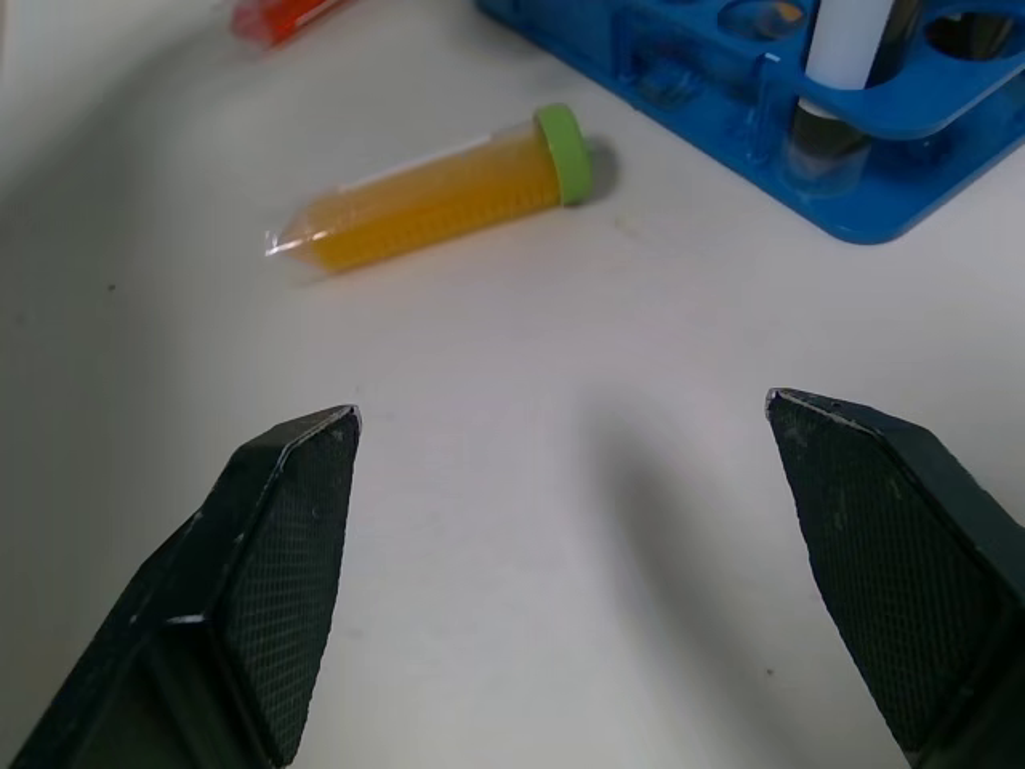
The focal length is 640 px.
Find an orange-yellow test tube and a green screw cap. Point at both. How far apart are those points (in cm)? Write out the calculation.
Orange-yellow test tube: at (532, 167), depth ≈ 22.7 cm
Green screw cap: at (556, 120), depth ≈ 22.4 cm
Gap across the image ≈ 1.8 cm
Depth gap = 22.7 − 22.4 = 0.3 cm
Total distance = √(gap across the image² + depth gap²) = √(1.8² + 0.3²) = 1.8 cm
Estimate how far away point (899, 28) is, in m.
0.171
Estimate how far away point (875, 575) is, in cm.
7.3
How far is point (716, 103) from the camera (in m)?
0.246
